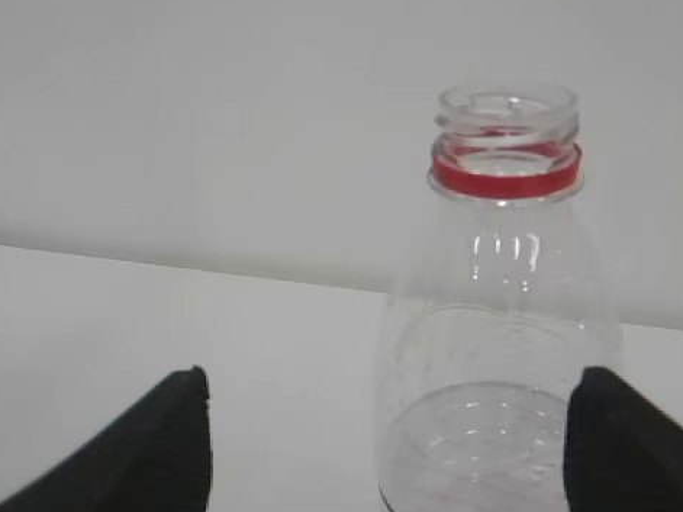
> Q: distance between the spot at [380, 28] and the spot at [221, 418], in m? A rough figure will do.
Roughly 0.24m
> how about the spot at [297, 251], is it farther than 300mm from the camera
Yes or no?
Yes
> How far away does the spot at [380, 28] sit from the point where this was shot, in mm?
Roughly 410mm
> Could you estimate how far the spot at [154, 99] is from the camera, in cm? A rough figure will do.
Roughly 49cm
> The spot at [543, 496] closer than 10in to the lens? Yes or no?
Yes
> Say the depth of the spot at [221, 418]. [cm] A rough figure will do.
Roughly 39cm
